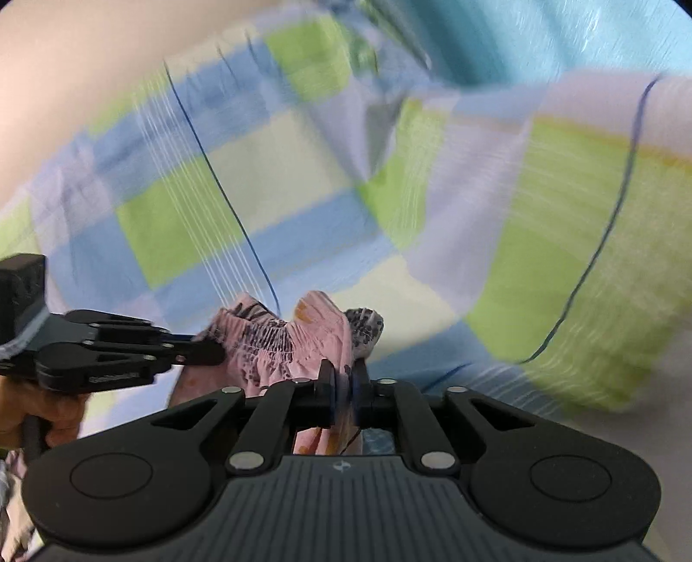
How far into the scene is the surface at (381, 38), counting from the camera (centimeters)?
41.2 cm
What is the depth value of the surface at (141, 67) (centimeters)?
44.0 cm
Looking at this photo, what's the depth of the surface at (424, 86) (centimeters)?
33.6 cm
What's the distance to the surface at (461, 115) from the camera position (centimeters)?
25.1 cm
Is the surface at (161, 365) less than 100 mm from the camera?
No
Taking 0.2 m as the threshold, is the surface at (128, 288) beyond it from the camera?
Yes
